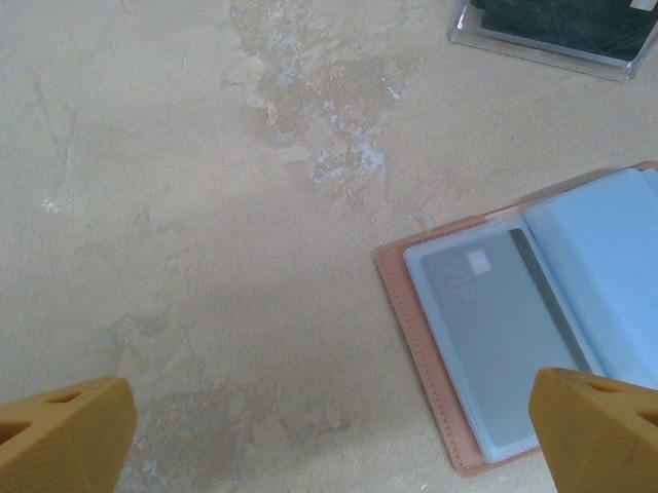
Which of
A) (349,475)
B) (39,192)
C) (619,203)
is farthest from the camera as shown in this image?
(39,192)

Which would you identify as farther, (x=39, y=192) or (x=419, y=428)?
(x=39, y=192)

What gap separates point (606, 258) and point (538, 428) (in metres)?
0.128

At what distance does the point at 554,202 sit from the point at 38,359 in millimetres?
256

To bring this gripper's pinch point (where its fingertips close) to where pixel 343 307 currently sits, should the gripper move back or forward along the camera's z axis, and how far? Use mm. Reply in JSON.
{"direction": "forward", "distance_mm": 98}

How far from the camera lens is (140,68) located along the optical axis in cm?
23.8

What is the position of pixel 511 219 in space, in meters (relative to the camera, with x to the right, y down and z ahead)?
(0.092, -0.012, 0.197)

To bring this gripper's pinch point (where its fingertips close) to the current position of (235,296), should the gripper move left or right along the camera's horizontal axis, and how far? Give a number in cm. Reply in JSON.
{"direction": "left", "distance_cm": 4.4}

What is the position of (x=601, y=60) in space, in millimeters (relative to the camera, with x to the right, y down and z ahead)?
(157, -104, 225)

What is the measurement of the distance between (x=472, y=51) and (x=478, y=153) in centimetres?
6.9

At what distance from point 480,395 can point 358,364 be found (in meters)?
0.054

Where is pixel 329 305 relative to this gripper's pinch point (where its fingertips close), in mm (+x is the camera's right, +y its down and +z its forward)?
(1, -5, 98)

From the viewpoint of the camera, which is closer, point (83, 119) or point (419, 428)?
point (419, 428)

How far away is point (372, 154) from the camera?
0.216 m

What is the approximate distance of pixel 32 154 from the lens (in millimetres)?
221

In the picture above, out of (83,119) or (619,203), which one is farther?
(83,119)

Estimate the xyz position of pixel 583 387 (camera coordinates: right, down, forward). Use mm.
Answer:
(51, 29, 79)

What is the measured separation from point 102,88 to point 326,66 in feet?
0.436

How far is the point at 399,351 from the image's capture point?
184mm

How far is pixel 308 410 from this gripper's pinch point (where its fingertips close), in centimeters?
9.3

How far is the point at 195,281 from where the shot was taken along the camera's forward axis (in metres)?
0.197

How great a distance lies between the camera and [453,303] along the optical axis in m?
0.182

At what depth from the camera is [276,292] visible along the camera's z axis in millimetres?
194

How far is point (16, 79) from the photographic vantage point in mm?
238

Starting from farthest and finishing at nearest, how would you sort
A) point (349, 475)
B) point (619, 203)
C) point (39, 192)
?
point (39, 192) > point (619, 203) > point (349, 475)

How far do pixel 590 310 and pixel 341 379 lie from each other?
0.382 ft

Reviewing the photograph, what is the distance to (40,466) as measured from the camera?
0.066m
